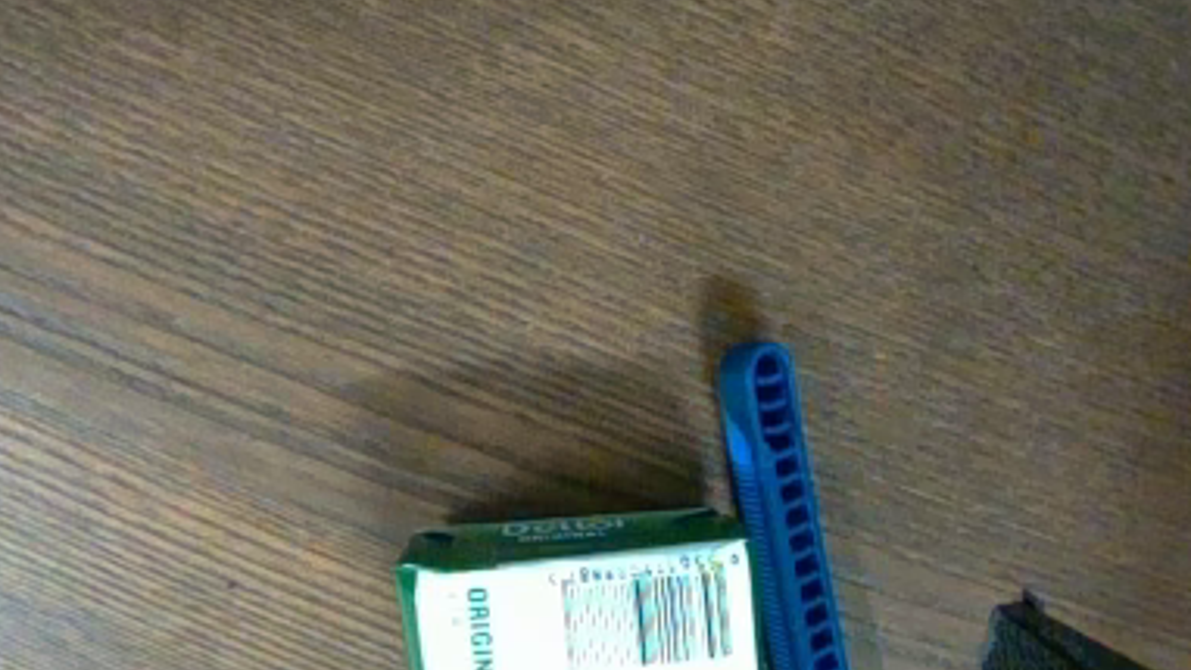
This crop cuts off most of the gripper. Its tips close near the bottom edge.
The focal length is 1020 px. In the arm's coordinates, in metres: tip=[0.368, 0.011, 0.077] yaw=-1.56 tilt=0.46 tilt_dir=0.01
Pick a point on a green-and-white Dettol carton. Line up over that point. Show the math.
Green-and-white Dettol carton: at (584, 646)
Spot straight below the gripper: (488, 495)
Gap right in the image ~ 0.015 m
Gap up in the image ~ -0.018 m
Image right, in the arm's axes = (cos(yaw), sin(yaw)) = (cos(-1.56), sin(-1.56)) = (0.011, -1.000)
Image up, in the arm's axes = (-sin(yaw), cos(yaw)) = (1.000, 0.011)
Move = gap right * image right + gap up * image up = 0.015 * (0.011, -1.000) + (-0.018) * (1.000, 0.011) = (-0.018, -0.015) m
Target = tip + move = (0.368, 0.011) + (-0.018, -0.015) = (0.350, -0.004) m
Distance to move = sqrt((-0.018)**2 + (-0.015)**2) = 0.023 m
Already lined up (within 0.02 m)? 0.023 >= 0.02, so no
